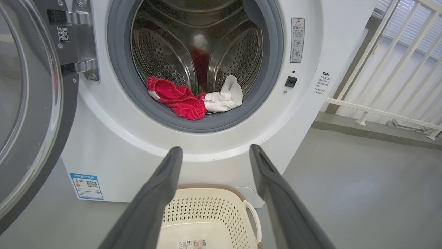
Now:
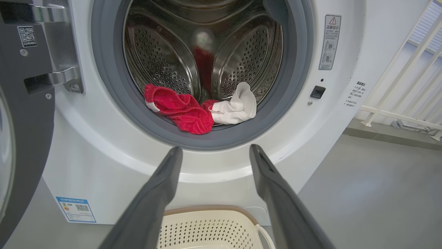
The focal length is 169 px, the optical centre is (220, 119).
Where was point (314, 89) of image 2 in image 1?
[287, 79]
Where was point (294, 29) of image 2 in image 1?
[266, 30]
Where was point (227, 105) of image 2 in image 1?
[218, 96]
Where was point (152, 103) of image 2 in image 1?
[153, 91]
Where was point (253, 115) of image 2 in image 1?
[240, 103]
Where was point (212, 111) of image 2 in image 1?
[205, 100]
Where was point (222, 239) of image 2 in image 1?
[215, 217]
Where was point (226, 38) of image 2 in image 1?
[219, 40]
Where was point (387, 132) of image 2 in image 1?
[380, 130]
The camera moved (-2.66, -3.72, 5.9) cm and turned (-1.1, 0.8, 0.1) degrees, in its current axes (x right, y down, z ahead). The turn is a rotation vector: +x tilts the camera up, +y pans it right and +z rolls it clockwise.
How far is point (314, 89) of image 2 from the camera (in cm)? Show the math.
Match in image 1: (287, 79)
Lens distortion: small
With the camera's turn undone = (287, 79) rotated by (1.1, -0.8, -0.1) degrees = (285, 76)
Disparity in x = 285 - 314 = -29 px
Pixels from centre = 285 - 220 = 65 px
Depth = (focal length * move right - pixels from centre * move ahead) / disparity = (169 * (-2.66) - 65 * 5.9) / (-29) = (-449.54 - 383.5) / (-29) = -833.04 / (-29) = 28.7 cm
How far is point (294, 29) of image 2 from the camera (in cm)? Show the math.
Match in image 1: (266, 30)
Lens distortion: small
With the camera's turn undone = (266, 30) rotated by (1.1, -0.8, -0.1) degrees = (264, 26)
Disparity in x = 264 - 294 = -30 px
Pixels from centre = 264 - 220 = 44 px
Depth = (focal length * move right - pixels from centre * move ahead) / disparity = (169 * (-2.66) - 44 * 5.9) / (-30) = (-449.54 - 259.6) / (-30) = -709.14 / (-30) = 23.6 cm
